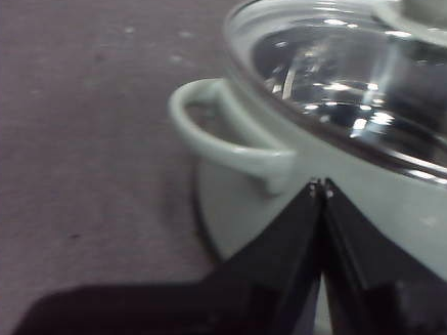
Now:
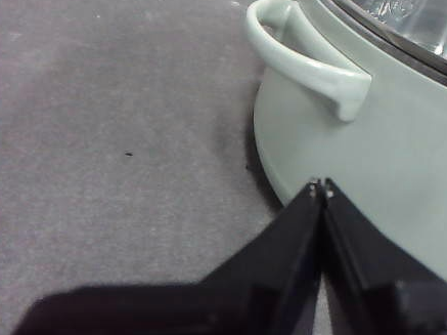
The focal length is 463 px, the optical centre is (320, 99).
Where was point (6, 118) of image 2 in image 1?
out of view
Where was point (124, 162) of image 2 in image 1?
[71, 245]
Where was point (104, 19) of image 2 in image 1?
[42, 94]
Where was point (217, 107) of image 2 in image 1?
[163, 173]
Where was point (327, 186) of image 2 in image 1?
on the gripper
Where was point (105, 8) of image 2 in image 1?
[43, 81]
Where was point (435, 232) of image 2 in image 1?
hidden
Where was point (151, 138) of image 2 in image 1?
[97, 217]
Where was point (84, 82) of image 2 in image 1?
[24, 166]
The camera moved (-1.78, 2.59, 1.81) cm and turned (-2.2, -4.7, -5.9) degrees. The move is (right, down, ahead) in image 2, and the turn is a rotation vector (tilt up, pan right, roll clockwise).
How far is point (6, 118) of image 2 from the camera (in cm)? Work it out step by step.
Same point in image 1: out of view, so can't triangulate
Estimated depth ≈ 28.5 cm
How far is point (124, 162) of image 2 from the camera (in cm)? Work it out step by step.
Same point in image 1: (71, 245)
Lens distortion: small
Without the rotation = (71, 245) rotated by (2.2, 4.7, 5.9) degrees = (108, 197)
Shift in y = 197 − 162 = 35 px
Pixels from centre = 197 − 99 = 98 px
Depth = (focal length × move down − pixels from centre × move ahead) / shift = (463 × 2.59 − 98 × 1.81) / 35 = (1199.17 − 177.38) / 35 = 1021.79 / 35 = 29.2 cm
